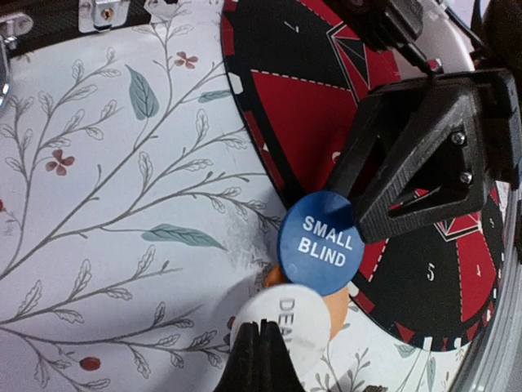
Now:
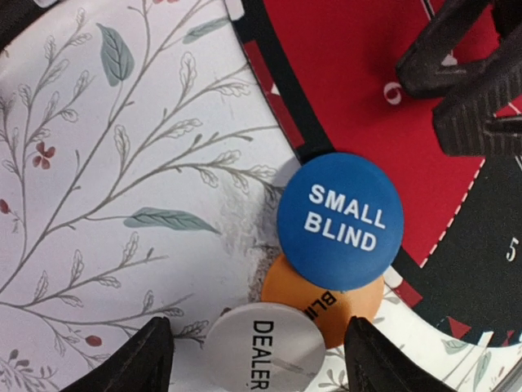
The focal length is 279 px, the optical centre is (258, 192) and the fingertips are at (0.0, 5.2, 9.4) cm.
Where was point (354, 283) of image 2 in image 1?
[330, 290]
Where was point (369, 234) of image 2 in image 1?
[341, 254]
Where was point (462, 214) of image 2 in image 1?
[390, 243]
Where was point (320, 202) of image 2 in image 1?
[310, 230]
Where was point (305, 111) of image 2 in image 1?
[285, 165]
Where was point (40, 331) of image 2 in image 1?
[17, 356]
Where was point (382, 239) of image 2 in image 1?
[349, 258]
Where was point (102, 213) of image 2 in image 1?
[119, 225]
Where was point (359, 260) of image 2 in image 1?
[333, 273]
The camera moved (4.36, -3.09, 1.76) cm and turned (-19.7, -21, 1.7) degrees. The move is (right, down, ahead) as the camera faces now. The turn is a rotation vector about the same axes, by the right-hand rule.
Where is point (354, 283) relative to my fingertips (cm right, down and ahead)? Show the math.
Match in image 1: (330, 290)
Lens distortion: noticeable, but triangulation still works here
Without the rotation = (330, 290) rotated by (19.7, 21, -1.7) degrees = (450, 193)
Parallax in x = 450 - 354 = 96 px
Pixels from centre = 450 - 258 = 192 px
Depth = (focal length · move right - pixels from centre · move ahead) / parallax = (279 · 4.36 - 192 · 1.76) / 96 = (1216.44 - 337.92) / 96 = 878.52 / 96 = 9.2 cm
Right of the camera ≈ 3.4 cm
Down from the camera ≈ 3.3 cm
Offset = (right, down, depth) - fingertips = (3.4, 3.3, 9.2) - (0.0, 5.2, 9.4) = (3.4, -1.9, -0.2) cm
Would closing now pinch that exact spot? maybe
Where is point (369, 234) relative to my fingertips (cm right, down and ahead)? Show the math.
Match in image 1: (341, 254)
Lens distortion: small
Without the rotation = (341, 254) rotated by (19.7, 21, -1.7) degrees = (471, 154)
Parallax in x = 471 - 369 = 102 px
Pixels from centre = 471 - 258 = 213 px
Depth = (focal length · move right - pixels from centre · move ahead) / parallax = (279 · 4.36 - 213 · 1.76) / 102 = (1216.44 - 374.88) / 102 = 841.56 / 102 = 8.3 cm
Right of the camera ≈ 3.5 cm
Down from the camera ≈ 1.3 cm
Offset = (right, down, depth) - fingertips = (3.5, 1.3, 8.3) - (0.0, 5.2, 9.4) = (3.5, -3.9, -1.1) cm
Would closing now pinch that exact spot? no
